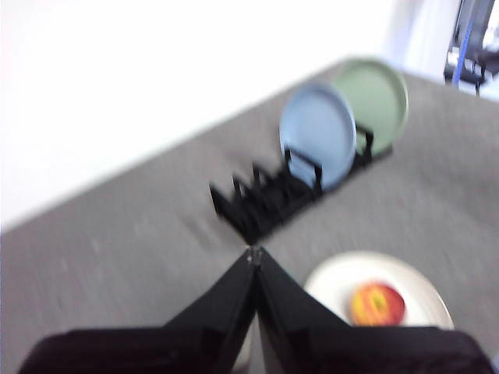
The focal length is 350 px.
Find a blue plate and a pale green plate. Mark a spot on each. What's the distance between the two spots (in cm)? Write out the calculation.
Blue plate: at (317, 124), depth ≈ 70.8 cm
Pale green plate: at (373, 89), depth ≈ 75.0 cm
Difference across the image ≈ 14.8 cm
Depth difference = 75.0 - 70.8 = 4.2 cm
Distance = sqrt(difference across the image^2 + depth difference^2) = sqrt(14.8^2 + 4.2^2) = 15.4 cm
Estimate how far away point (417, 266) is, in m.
0.574
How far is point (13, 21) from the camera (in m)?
0.605
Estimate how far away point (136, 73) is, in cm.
78.2
